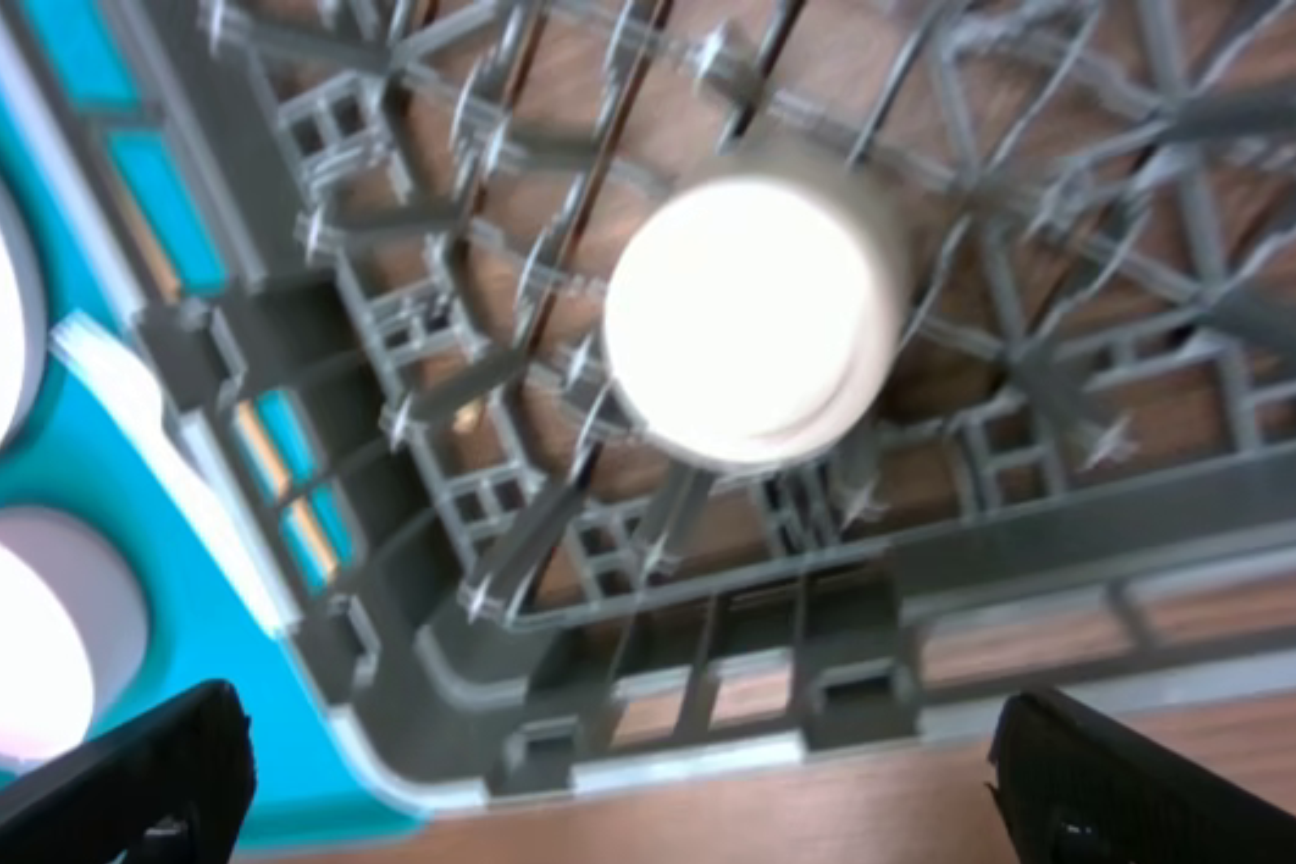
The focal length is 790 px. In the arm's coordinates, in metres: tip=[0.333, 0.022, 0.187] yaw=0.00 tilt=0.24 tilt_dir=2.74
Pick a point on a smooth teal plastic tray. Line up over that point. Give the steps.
Smooth teal plastic tray: at (69, 467)
Spot straight below the gripper: (747, 366)
Gap right in the picture ≈ -0.307 m
Gap up in the picture ≈ -0.070 m
Picture right, in the arm's axes = (cos(yaw), sin(yaw)) = (cos(0.00), sin(0.00)) = (1.000, 0.000)
Picture up, in the arm's axes = (-sin(yaw), cos(yaw)) = (0.000, 1.000)
Move = gap right · picture right + gap up · picture up = -0.307 · (1.000, 0.000) + (-0.070) · (0.000, 1.000) = (-0.307, -0.070) m
Goal = tip + move = (0.333, 0.022) + (-0.307, -0.070) = (0.026, -0.048) m
Length of the move = √((-0.307)² + (-0.070)²) = 0.315 m
Lined up already (within 0.02 m)? 0.315 ≥ 0.02, so no
